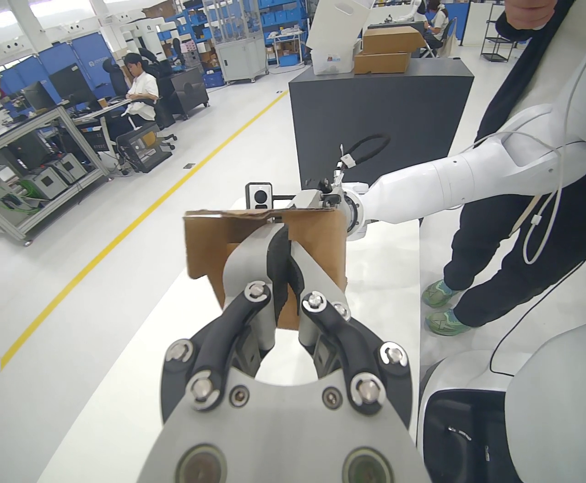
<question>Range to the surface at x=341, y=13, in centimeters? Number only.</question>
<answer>79.6</answer>
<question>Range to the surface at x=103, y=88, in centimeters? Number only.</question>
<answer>387.3</answer>
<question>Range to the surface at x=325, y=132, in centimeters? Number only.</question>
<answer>106.5</answer>
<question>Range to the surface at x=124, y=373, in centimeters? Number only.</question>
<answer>44.4</answer>
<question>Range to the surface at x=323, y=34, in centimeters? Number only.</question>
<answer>87.6</answer>
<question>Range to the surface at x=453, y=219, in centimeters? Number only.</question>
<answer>146.5</answer>
